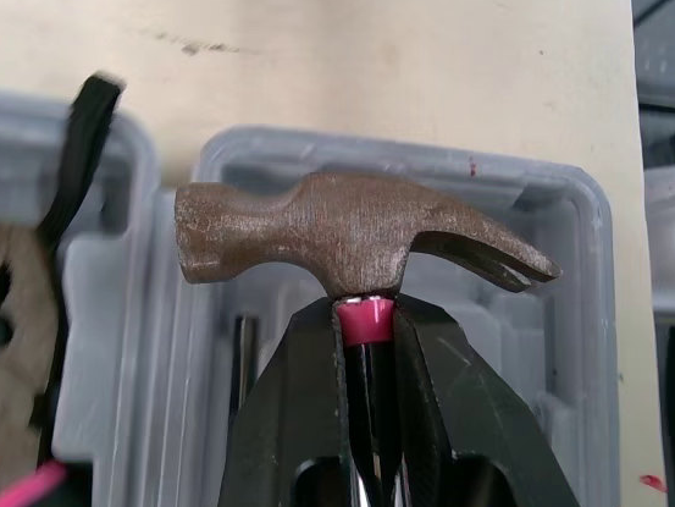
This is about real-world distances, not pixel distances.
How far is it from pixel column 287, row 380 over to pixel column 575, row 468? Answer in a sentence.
Measured point to point, pixel column 287, row 380 and pixel column 575, row 468 are 9.6 centimeters apart.
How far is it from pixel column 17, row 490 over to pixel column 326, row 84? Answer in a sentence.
Measured point to point, pixel column 17, row 490 and pixel column 326, row 84 are 12.6 centimeters apart.
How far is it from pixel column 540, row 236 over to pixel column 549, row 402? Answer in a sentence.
Measured point to point, pixel column 540, row 236 and pixel column 549, row 402 are 4.6 centimeters apart.
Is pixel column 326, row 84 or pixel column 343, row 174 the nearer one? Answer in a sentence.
In the comparison between pixel column 326, row 84 and pixel column 343, row 174, the closer to the camera is pixel column 343, row 174.
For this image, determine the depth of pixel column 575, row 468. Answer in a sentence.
From where the picture was taken, pixel column 575, row 468 is about 12.5 centimeters away.
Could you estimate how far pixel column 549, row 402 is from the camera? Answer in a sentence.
The z-distance from the camera to pixel column 549, row 402 is 12.8 centimeters.
